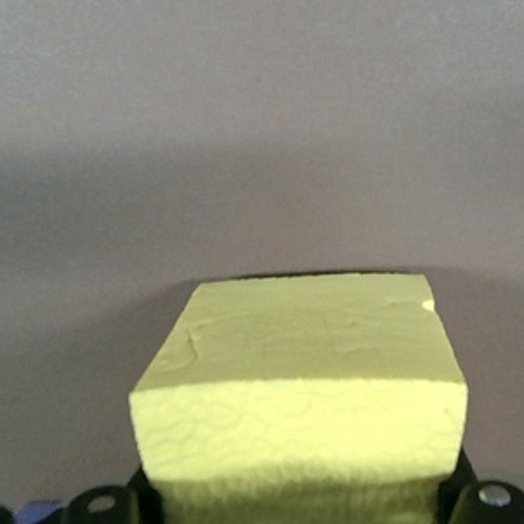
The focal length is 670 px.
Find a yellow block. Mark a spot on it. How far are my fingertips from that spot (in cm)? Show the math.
Where the fingertips would meet: pixel (314, 431), depth ≈ 16.4 cm
Yellow block: pixel (297, 408), depth ≈ 11.5 cm
Ahead = object depth - fingertip depth = 11.5 - 16.4 = -4.9 cm
Right of the fingertips ≈ 0.0 cm
Down from the fingertips ≈ -2.2 cm
Total distance = √(ahead² + right² + down²) = √((-4.9)² + 0.0² + (-2.2)²) = 5.4 cm
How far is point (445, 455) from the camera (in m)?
0.118
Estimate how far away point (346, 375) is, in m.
0.116
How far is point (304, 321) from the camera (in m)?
0.141
